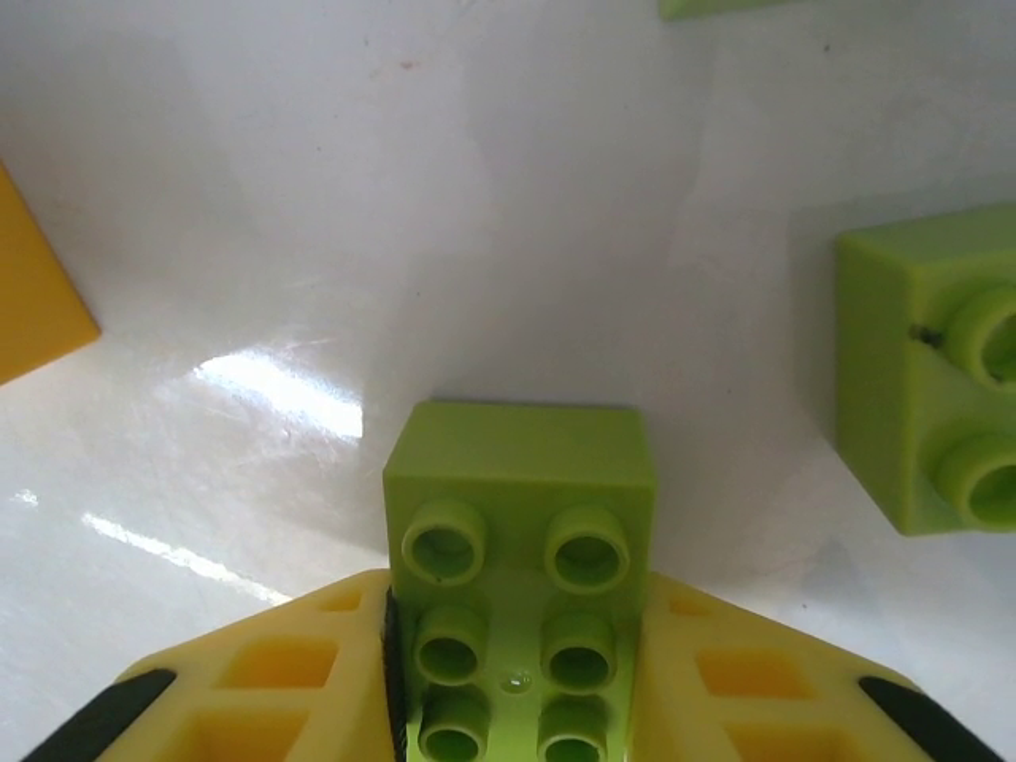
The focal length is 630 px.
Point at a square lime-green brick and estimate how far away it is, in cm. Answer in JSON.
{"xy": [926, 286], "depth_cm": 6.1}
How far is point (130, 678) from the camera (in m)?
0.063
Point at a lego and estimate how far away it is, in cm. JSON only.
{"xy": [43, 316], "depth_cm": 8.4}
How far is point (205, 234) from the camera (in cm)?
8.3
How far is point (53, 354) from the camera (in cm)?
8.5
